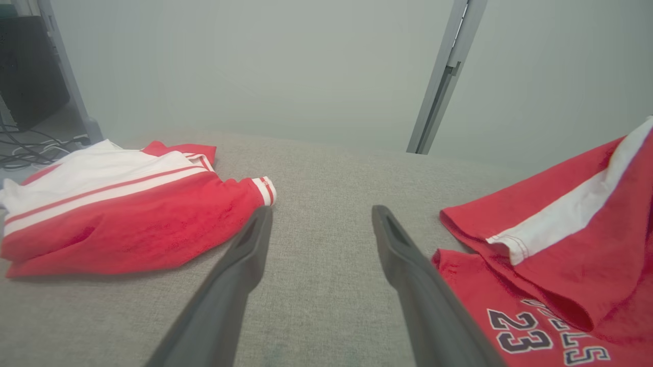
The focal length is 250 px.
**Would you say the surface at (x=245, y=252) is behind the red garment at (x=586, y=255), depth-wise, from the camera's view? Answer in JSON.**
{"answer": false}

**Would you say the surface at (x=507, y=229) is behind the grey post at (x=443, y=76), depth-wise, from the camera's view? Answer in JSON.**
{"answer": false}

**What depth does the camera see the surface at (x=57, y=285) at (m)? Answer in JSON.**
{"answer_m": 0.171}

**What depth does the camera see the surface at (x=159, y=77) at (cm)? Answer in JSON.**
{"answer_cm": 62.8}

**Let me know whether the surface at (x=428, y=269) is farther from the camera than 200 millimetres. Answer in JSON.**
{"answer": false}

